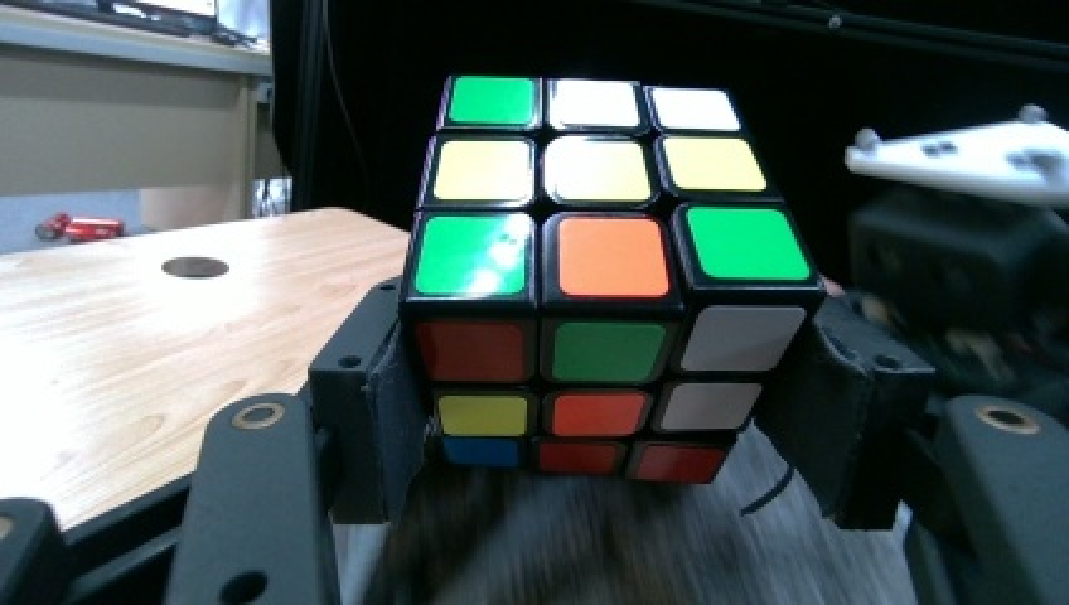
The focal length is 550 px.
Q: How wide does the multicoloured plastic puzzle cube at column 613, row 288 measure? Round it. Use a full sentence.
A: A grasp on the multicoloured plastic puzzle cube at column 613, row 288 requires a jaw opening of about 6 cm.
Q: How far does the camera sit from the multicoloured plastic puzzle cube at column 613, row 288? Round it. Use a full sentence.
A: In this image, the depth of the multicoloured plastic puzzle cube at column 613, row 288 is roughly 8 cm.
